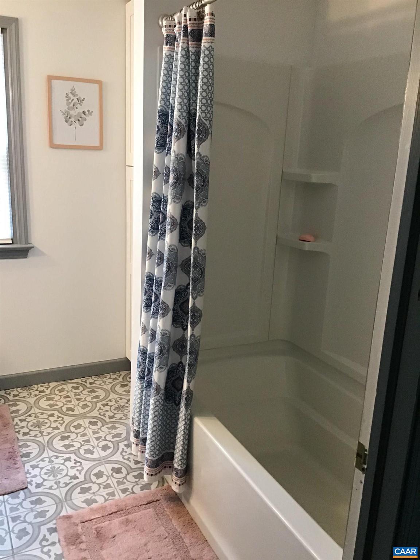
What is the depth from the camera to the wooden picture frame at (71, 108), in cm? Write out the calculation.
Opposite edges: (73, 77), (73, 149)
Actual span across the view ≈ 40.4 cm
Span in the image = 149 - 77 = 72 px
Focal length ≈ 500 px
Depth = focal length × actual span / span in the image = 500 × 40.4 / 72 = 280.6 cm
